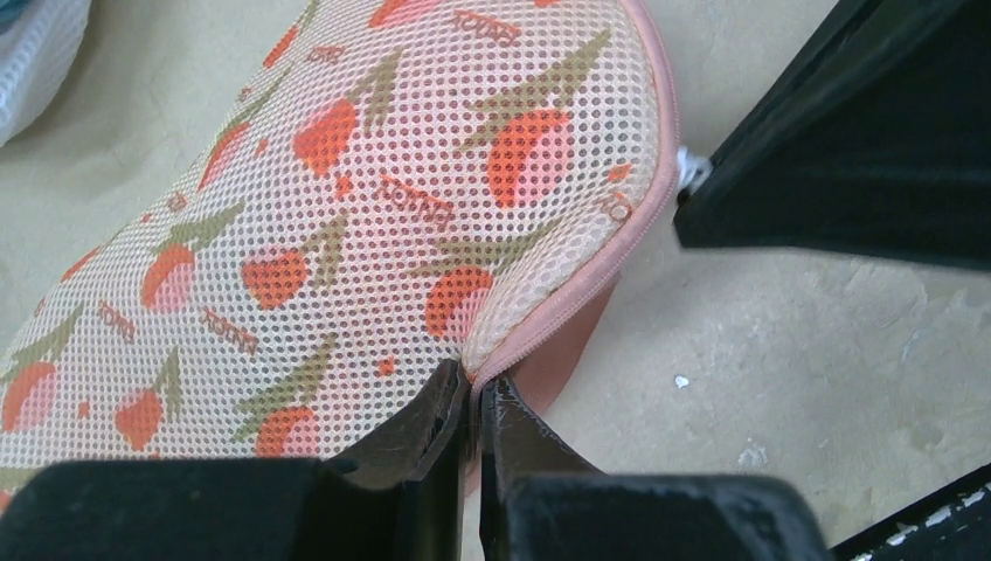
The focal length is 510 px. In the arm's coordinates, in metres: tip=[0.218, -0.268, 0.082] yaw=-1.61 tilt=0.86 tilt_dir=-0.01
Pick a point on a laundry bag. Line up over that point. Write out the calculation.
Laundry bag: at (397, 227)
Going straight down, the gripper lands at: (489, 344)
Error right in the picture: about -0.026 m
Error up in the picture: about 0.042 m
Picture right, in the arm's axes = (cos(yaw), sin(yaw)) = (cos(-1.61), sin(-1.61)) = (-0.039, -0.999)
Picture up, in the arm's axes = (-sin(yaw), cos(yaw)) = (0.999, -0.039)
Move = error right * picture right + error up * picture up = -0.026 * (-0.039, -0.999) + 0.042 * (0.999, -0.039) = (0.043, 0.024) m
Target = tip + move = (0.218, -0.268) + (0.043, 0.024) = (0.261, -0.244) m
Length of the move = sqrt(0.043^2 + 0.024^2) = 0.049 m
Lined up to begin with (within 0.02 m)? 0.049 >= 0.02, so no
